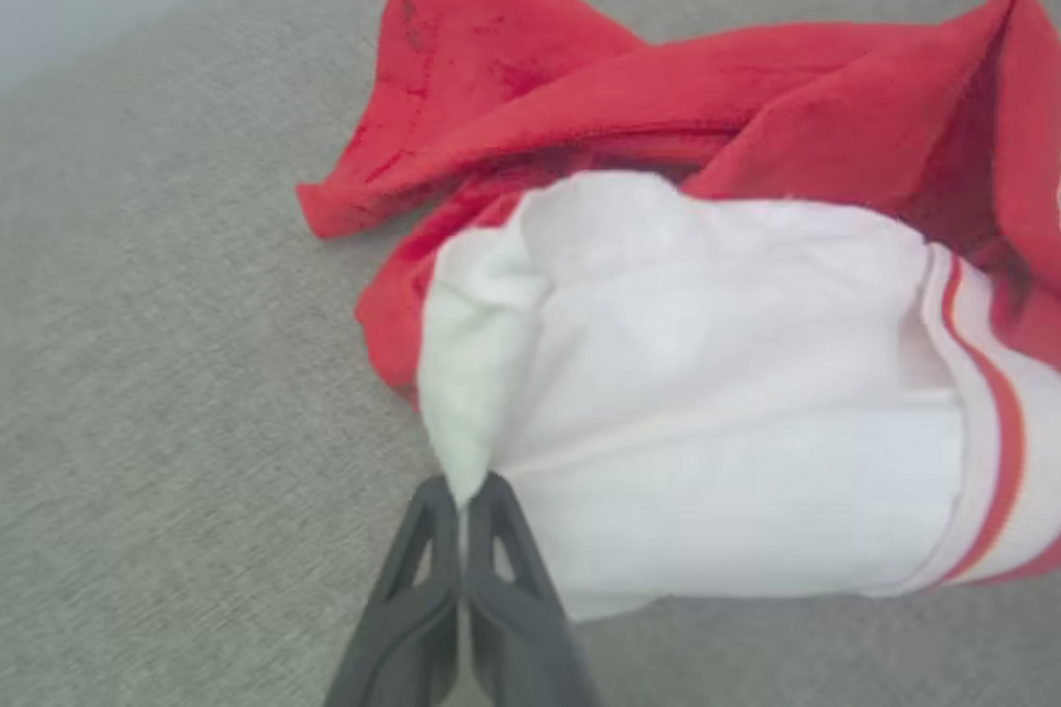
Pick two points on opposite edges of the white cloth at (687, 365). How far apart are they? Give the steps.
Physical size ≈ 7.7 cm
Edges: (672, 186), (707, 594)
Size in pixels = √((707 - 672)² + (594 - 186)²) = 409 px
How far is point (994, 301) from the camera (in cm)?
14.1
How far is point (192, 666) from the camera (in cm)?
16.0
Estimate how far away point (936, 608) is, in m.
0.166
